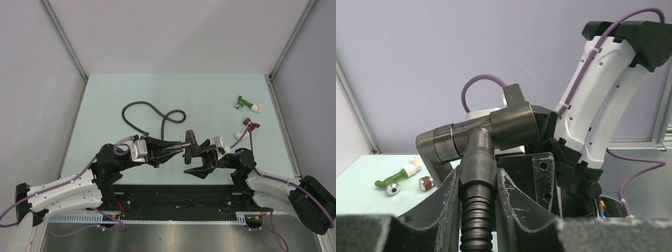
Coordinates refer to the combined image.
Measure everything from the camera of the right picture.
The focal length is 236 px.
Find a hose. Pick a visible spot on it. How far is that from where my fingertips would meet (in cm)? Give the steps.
Where the fingertips would meet: pixel (478, 174), depth ≈ 14.9 cm
Hose: pixel (475, 235), depth ≈ 11.0 cm
Forward = object depth - fingertip depth = 11.0 - 14.9 = -3.9 cm
Right of the fingertips ≈ -0.1 cm
Down from the fingertips ≈ 2.4 cm
Total distance = √(forward² + right² + down²) = √((-3.9)² + (-0.1)² + 2.4²) = 4.6 cm
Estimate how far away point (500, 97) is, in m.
0.768
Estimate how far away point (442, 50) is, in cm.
72.8
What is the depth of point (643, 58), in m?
0.359
